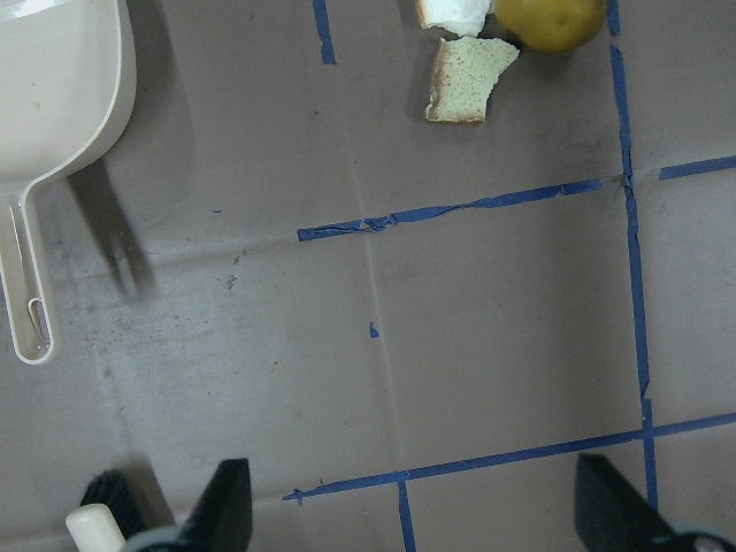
Need to align with the yellow lemon-like fruit at pixel (x=550, y=25): what's my horizontal and vertical correction?
Right 12 cm and up 22 cm

How far does the arm still need to advance before the fingertips are even with the yellow lemon-like fruit at pixel (x=550, y=25)?
26 cm

